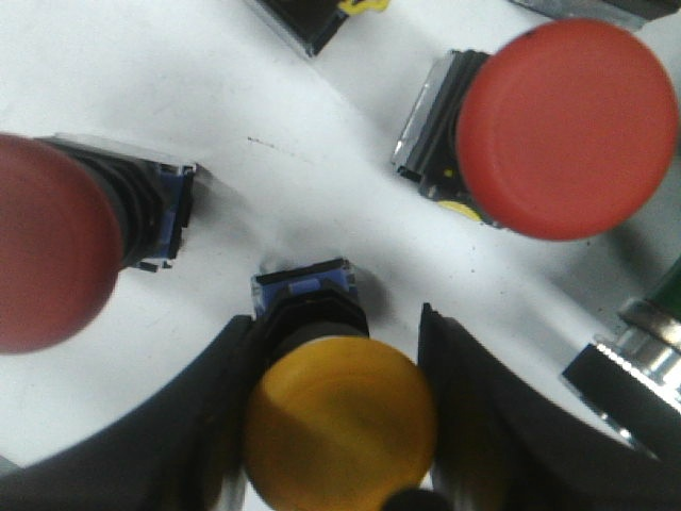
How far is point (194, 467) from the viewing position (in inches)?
2.90

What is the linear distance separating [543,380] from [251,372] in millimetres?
117

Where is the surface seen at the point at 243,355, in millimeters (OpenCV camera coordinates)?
(-20, 25, 104)

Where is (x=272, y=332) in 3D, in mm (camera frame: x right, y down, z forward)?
(-17, 25, 131)

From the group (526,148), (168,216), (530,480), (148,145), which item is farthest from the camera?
(148,145)

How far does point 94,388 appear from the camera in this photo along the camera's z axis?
0.17 m

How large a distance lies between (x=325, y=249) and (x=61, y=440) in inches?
4.20

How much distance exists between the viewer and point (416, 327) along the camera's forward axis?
0.17 m

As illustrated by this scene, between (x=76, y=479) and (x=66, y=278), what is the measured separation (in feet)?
0.12

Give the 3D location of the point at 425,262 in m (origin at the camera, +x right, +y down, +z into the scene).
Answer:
(0.028, 0.010, 0.171)

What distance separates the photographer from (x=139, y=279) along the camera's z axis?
16.5 cm

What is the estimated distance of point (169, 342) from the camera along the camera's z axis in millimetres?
169

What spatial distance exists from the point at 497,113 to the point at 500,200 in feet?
0.05

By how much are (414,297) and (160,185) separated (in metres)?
0.09

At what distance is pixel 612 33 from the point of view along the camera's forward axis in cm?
8.8

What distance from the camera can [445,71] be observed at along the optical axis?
0.14 meters

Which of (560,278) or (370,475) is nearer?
(370,475)

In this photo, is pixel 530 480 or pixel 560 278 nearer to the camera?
pixel 530 480

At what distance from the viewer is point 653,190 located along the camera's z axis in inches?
3.72

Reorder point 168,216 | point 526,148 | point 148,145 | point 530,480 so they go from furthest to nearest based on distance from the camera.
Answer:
point 148,145
point 168,216
point 526,148
point 530,480

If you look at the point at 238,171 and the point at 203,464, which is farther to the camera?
the point at 238,171

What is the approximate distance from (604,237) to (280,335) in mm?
114

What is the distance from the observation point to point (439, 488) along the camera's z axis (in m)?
0.10
